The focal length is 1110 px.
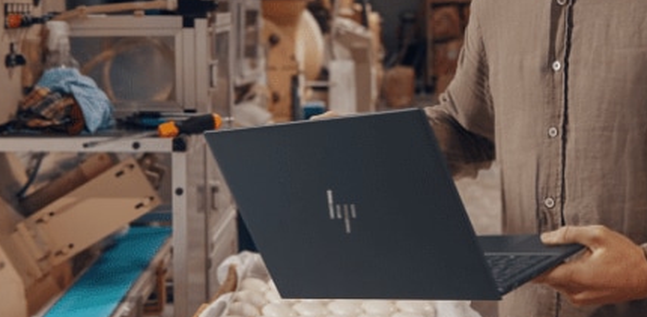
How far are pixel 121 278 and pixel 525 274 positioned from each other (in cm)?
168

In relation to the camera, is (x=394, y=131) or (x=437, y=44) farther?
(x=437, y=44)

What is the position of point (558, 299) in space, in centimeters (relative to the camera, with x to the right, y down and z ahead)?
(33, 20, 155)

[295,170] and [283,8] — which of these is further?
[283,8]

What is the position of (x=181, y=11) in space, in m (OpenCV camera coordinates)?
(-0.37, -0.38, 2.91)

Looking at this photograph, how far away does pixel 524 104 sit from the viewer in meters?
1.58

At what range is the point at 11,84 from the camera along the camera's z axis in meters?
2.71

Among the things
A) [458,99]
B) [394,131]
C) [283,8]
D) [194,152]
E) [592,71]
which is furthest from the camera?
[283,8]

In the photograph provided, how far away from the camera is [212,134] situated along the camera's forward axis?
137cm

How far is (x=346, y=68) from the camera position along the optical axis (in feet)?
23.1

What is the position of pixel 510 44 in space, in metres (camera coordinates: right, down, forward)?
(0.28, -0.17, 1.62)

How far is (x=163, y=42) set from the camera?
9.82 ft

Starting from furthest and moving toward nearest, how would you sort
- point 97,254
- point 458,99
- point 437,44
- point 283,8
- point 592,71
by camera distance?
1. point 437,44
2. point 283,8
3. point 97,254
4. point 458,99
5. point 592,71

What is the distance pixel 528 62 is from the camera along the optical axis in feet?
5.18

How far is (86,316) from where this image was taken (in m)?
2.44

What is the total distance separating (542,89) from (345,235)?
1.26ft

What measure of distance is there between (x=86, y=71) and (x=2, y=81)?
50 centimetres

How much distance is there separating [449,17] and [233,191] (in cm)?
1140

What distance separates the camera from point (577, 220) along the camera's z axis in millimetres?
1522

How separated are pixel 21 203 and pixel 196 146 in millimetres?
563

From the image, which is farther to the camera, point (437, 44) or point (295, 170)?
point (437, 44)

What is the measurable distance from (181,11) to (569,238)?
1763 millimetres

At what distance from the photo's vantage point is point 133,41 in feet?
10.1
